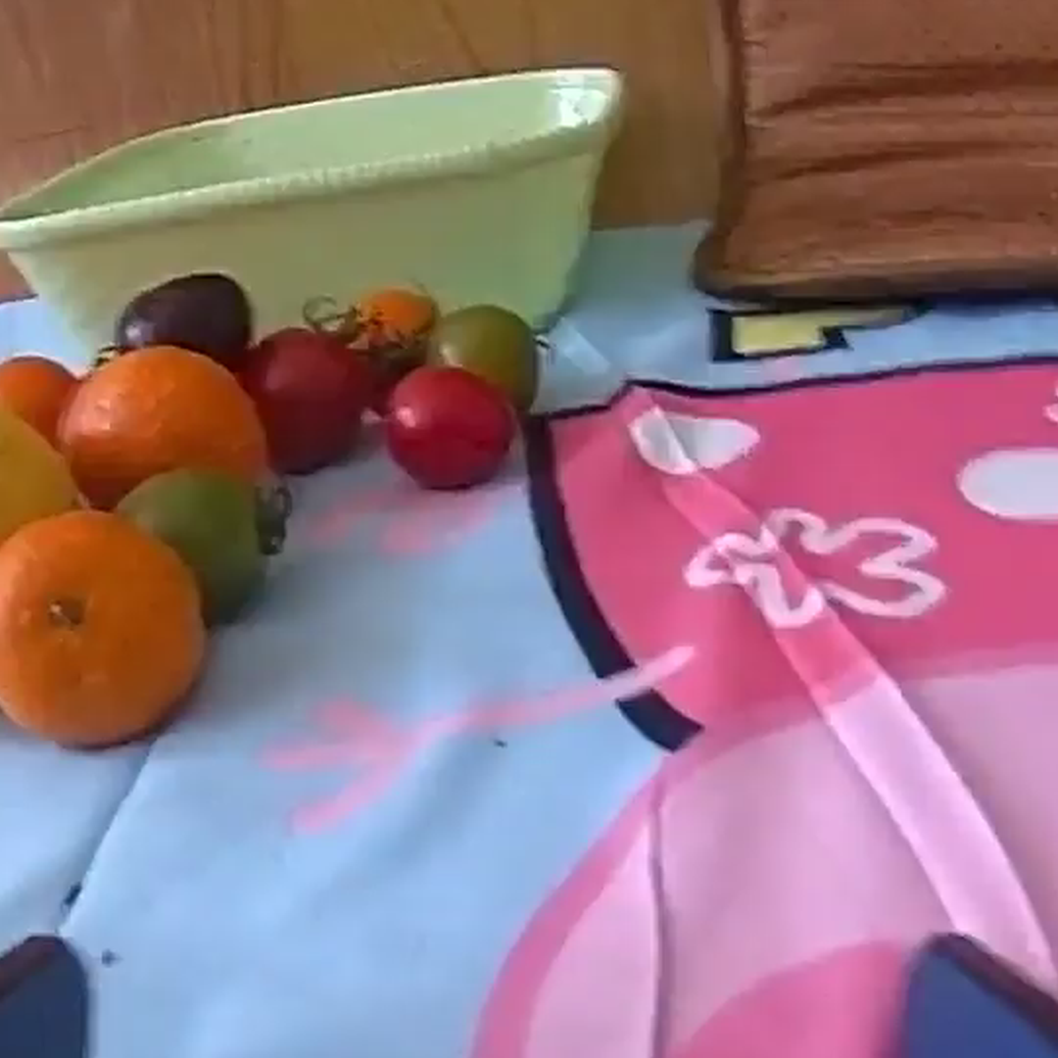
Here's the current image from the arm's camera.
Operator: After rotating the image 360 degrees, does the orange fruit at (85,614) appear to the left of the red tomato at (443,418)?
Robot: Yes.
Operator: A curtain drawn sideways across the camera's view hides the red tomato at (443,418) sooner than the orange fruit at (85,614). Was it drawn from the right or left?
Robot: Right.
